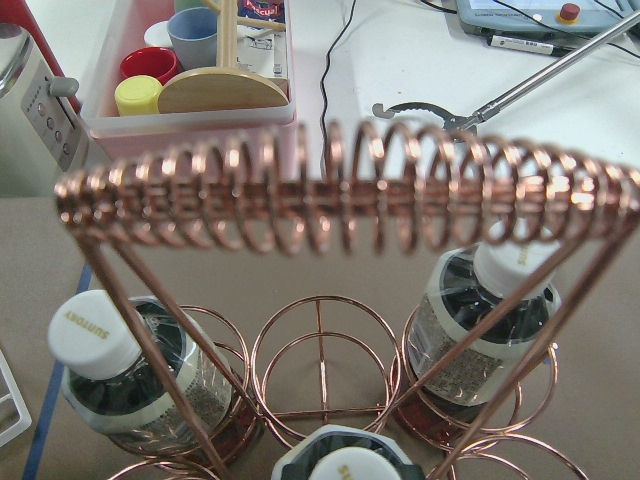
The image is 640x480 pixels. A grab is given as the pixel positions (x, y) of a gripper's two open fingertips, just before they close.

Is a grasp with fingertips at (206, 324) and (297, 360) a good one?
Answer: Yes

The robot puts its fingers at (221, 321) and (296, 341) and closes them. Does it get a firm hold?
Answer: Yes

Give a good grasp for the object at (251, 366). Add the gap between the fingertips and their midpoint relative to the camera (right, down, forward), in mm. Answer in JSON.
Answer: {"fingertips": [[259, 324], [297, 342]], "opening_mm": 29, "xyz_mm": [-28, 60, 309]}

